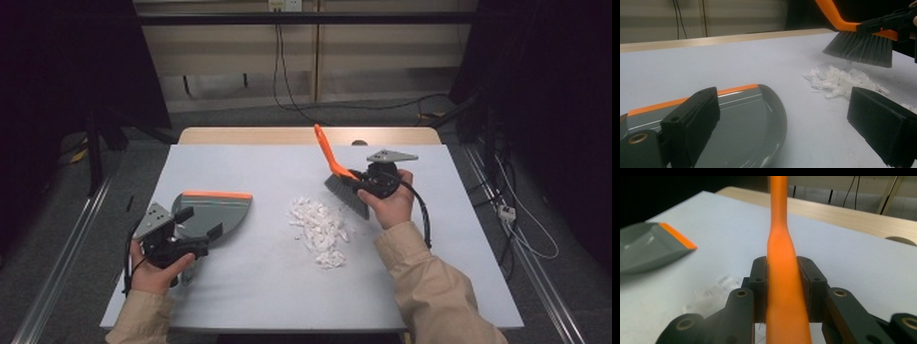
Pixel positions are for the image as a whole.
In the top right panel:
Prompt: Quick one: depth of the dustpan at (742, 116)?
Response: 21.1 centimeters

Prompt: Camera distance of the point at (707, 7)?
Response: 129.3 centimeters

Prompt: Depth reading at the point at (769, 113)?
Response: 22.1 centimeters

Prompt: How far away from the viewer does the scraps at (841, 79) sit?
Response: 32.4 centimeters

Prompt: I'd like to know how much farther the brush at (862, 48) is than the point at (701, 73) from where the camera is.
Response: 4.4 centimeters

Prompt: What is the depth value of the point at (836, 88)?
Response: 29.9 centimeters

Prompt: How far is the point at (637, 81) from where the picture was taken?
Response: 23.9 centimeters

